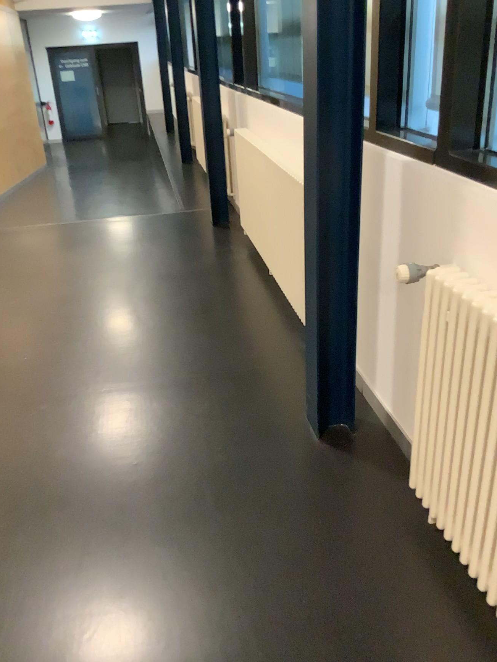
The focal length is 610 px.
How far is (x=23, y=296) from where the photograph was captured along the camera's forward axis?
3.92 meters

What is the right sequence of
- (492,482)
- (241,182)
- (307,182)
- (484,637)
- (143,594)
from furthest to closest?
(241,182)
(307,182)
(143,594)
(484,637)
(492,482)

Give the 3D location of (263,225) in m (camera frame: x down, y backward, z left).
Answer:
(-0.67, -3.82, -0.10)

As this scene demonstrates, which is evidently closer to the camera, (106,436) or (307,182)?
(307,182)

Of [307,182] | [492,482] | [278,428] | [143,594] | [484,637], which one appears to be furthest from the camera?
[278,428]

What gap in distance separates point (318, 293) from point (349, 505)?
2.44 feet

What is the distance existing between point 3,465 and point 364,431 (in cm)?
140

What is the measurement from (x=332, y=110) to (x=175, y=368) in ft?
4.90

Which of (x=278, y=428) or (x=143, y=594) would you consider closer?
(x=143, y=594)

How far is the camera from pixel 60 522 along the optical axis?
2042 mm

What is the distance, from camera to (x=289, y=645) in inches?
62.2

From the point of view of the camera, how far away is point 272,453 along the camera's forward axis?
2320 mm

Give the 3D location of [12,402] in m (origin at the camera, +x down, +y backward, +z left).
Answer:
(0.32, -2.75, 1.07)

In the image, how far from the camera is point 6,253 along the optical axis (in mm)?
4773

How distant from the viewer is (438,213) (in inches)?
69.4

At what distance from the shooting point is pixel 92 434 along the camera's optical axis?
8.17 feet

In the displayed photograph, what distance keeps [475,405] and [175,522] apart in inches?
41.8

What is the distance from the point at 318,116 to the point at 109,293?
7.47ft

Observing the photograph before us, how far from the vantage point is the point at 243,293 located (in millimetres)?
3777

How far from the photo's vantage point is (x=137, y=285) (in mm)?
3990

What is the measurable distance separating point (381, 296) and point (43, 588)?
1508 mm

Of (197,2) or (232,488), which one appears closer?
(232,488)

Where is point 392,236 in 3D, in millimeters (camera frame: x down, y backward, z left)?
(-334, -2136, -510)
